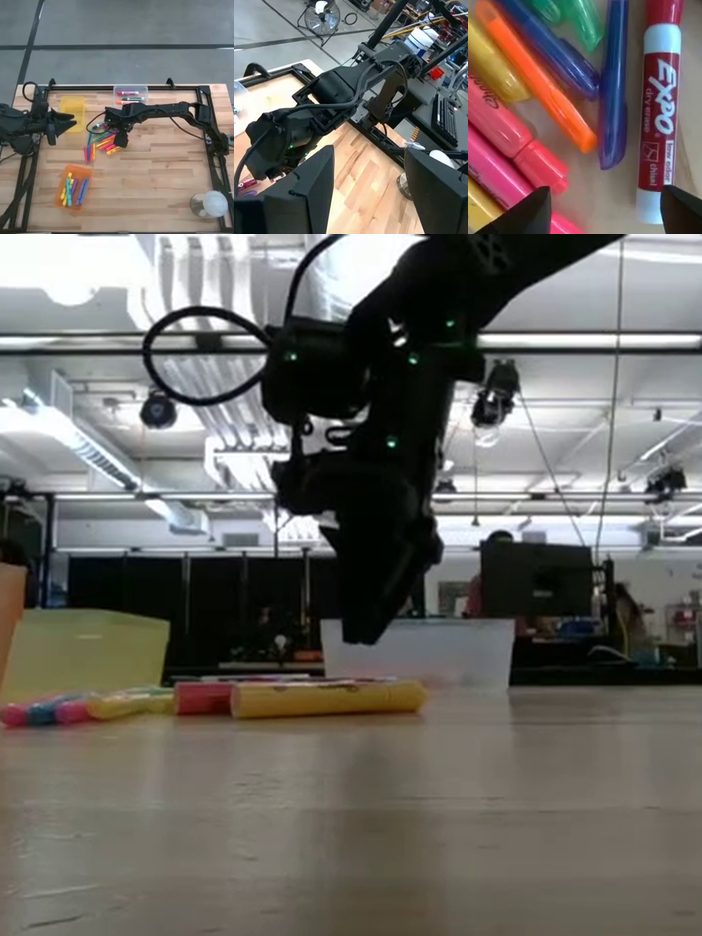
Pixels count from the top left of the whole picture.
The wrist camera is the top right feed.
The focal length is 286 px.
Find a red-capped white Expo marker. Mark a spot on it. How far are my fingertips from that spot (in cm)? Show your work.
Where the fingertips would meet: pixel (611, 200), depth ≈ 10.9 cm
Red-capped white Expo marker: pixel (658, 110), depth ≈ 13.2 cm
Forward = object depth - fingertip depth = 13.2 - 10.9 = 2.3 cm
Right of the fingertips ≈ 2.4 cm
Down from the fingertips ≈ -3.8 cm
Total distance = √(forward² + right² + down²) = √(2.3² + 2.4² + (-3.8)²) = 5.0 cm
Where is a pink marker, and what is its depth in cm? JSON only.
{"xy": [481, 163], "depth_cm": 13.4}
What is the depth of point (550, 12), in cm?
13.4
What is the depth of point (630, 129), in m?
0.147
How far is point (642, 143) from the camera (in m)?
0.138
